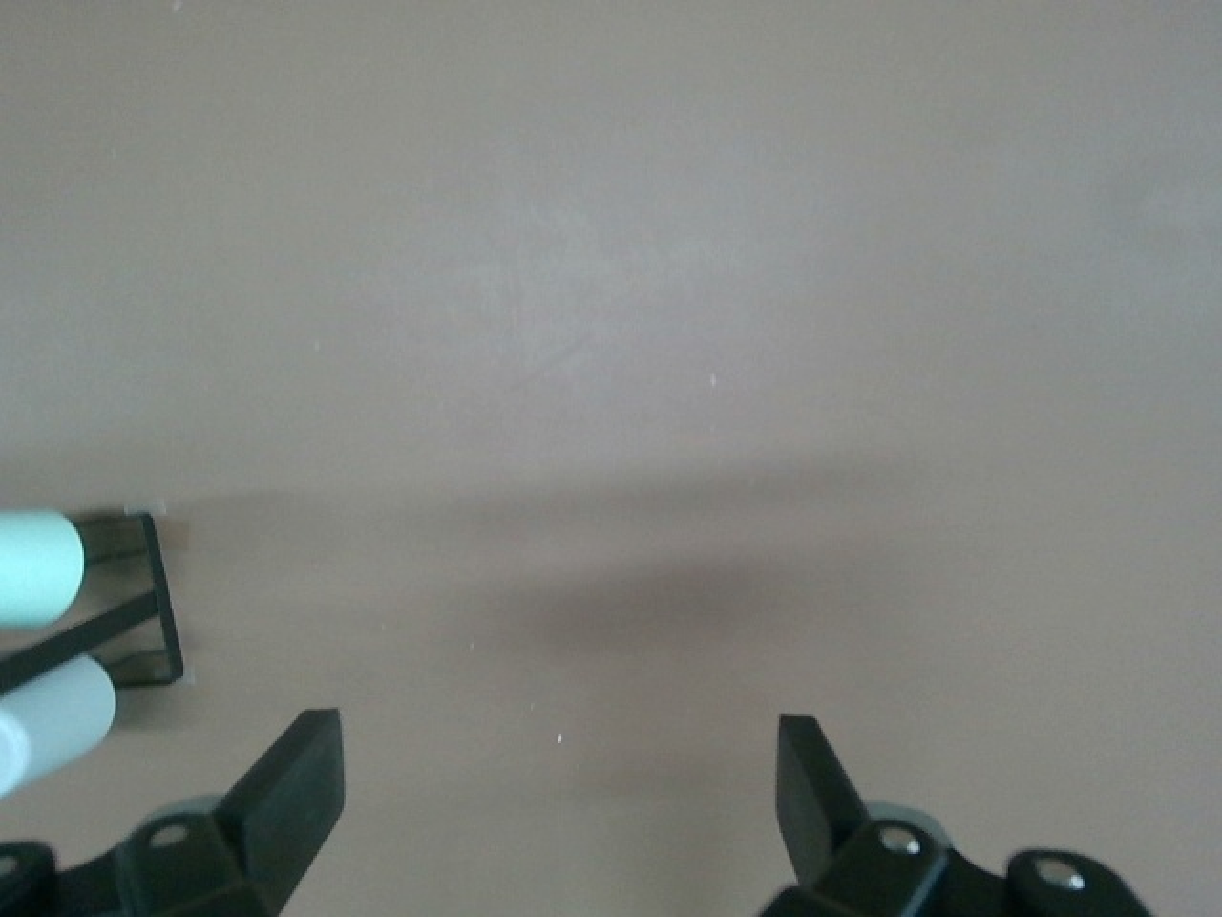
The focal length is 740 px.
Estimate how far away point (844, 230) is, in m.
0.520
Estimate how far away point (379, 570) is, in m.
0.553
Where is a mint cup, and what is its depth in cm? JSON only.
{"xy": [39, 568], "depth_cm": 44.4}
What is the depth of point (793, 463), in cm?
54.2
